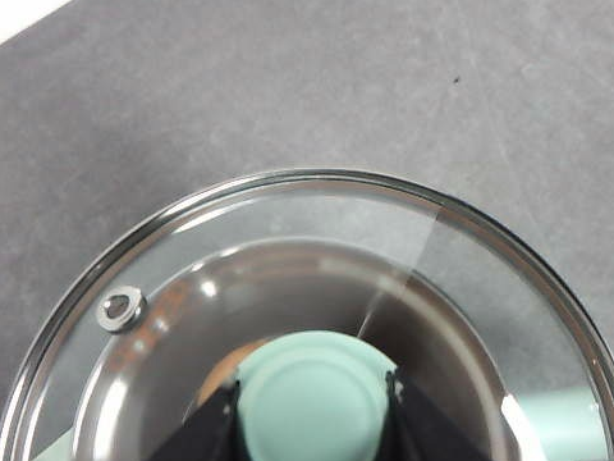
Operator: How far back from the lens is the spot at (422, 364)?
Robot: 6.5 inches
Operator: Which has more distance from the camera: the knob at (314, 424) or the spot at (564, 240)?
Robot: The spot at (564, 240)
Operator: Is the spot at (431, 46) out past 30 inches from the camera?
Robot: No
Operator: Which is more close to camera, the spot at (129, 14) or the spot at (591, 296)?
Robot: The spot at (591, 296)
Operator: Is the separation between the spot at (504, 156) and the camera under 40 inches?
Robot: Yes
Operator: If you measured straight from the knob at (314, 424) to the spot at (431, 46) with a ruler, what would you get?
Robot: 17.0 inches
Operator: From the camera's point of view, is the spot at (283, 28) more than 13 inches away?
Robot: Yes
